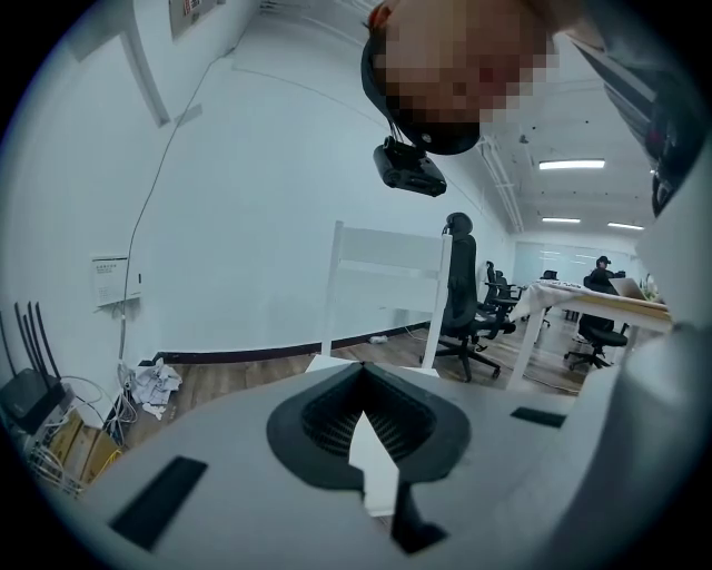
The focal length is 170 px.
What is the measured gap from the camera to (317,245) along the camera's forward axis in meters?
1.11

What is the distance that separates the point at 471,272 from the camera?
0.92 m

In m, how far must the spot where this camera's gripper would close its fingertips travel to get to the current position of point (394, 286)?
0.38

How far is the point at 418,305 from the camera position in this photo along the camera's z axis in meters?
0.47

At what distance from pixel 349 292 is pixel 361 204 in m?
1.00

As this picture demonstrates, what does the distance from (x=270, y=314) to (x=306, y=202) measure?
2.540 ft

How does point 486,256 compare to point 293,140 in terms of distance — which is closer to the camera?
point 293,140

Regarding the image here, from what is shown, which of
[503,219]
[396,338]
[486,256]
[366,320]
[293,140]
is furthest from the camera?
[503,219]

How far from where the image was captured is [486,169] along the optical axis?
108.50 inches

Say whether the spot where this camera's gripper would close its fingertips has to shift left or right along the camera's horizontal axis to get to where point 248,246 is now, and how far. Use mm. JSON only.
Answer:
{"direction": "left", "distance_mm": 651}

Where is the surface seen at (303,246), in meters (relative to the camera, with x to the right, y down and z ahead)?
(-0.360, -0.253, 1.060)

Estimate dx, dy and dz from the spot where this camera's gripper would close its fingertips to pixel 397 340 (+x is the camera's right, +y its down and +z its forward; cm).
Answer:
(39.6, 50.7, 152.0)

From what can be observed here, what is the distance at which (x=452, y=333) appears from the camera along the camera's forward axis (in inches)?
41.22

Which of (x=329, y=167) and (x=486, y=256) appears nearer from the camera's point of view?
(x=329, y=167)

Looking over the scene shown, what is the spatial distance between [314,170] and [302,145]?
203 mm

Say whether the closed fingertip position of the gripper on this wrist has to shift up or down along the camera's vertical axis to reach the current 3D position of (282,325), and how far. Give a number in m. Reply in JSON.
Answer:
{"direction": "down", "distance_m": 0.224}

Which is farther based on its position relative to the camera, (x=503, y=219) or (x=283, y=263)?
(x=503, y=219)

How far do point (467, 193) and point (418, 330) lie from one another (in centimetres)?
237.1

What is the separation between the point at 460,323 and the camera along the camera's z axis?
967 millimetres

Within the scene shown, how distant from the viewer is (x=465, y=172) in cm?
219.0

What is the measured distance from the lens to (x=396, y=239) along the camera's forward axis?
46.7 cm

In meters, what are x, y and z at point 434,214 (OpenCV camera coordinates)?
(0.916, -0.847, 1.821)

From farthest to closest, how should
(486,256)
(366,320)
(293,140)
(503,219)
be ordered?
(503,219)
(486,256)
(366,320)
(293,140)

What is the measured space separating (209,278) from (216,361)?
530 mm

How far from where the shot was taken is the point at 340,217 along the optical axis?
46.18 inches

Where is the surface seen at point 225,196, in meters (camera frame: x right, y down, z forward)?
(-0.752, -0.503, 0.740)

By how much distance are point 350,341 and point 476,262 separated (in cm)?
288.0
